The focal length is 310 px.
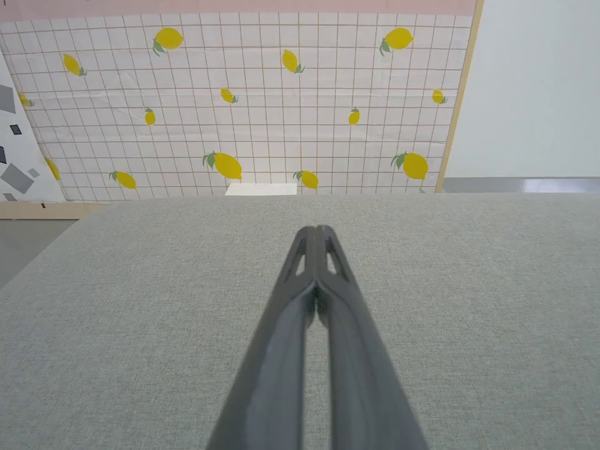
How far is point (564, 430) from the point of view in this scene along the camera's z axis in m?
0.184

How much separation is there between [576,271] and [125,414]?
16.30 inches

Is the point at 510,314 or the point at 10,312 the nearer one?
the point at 510,314

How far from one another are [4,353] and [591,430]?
0.442 meters

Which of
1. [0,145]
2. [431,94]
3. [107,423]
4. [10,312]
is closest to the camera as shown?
[107,423]

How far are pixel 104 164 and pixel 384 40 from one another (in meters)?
0.918

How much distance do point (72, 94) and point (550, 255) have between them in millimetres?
1135

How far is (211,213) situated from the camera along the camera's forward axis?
1.391 ft

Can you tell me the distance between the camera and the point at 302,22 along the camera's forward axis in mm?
743

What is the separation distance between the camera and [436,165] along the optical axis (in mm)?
952

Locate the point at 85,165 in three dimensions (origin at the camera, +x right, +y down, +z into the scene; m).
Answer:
(-0.694, -0.194, 0.976)

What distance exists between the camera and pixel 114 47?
0.777 metres

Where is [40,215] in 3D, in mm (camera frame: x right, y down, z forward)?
(-950, -35, 1098)

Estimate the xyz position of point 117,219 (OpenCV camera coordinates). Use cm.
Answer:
(-25.7, -0.8, 43.0)

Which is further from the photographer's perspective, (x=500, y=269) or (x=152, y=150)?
(x=152, y=150)

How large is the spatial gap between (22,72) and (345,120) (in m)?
0.917

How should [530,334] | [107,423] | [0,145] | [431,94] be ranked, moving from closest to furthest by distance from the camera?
[107,423] → [530,334] → [431,94] → [0,145]

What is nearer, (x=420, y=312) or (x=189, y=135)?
(x=420, y=312)

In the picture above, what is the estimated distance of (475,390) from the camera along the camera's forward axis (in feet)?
0.678

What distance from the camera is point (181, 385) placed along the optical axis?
221 millimetres

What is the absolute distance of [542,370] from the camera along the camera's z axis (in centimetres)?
21.4

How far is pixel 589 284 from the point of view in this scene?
0.914ft

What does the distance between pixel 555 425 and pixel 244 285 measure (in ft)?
0.830
